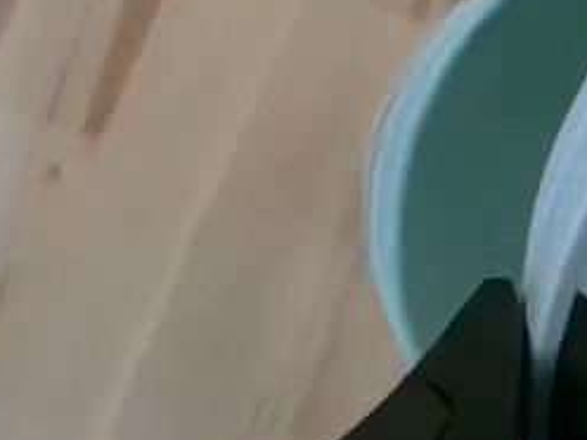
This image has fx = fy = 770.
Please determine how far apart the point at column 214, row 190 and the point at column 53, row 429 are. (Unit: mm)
~107mm
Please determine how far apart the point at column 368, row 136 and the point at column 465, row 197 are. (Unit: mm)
~123mm
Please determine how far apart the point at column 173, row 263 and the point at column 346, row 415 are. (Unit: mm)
~91mm
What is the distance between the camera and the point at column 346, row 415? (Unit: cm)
I'd estimate 31.7cm.
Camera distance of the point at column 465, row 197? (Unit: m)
It's roughly 0.183m from the lens.
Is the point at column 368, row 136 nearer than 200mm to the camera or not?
Nope.
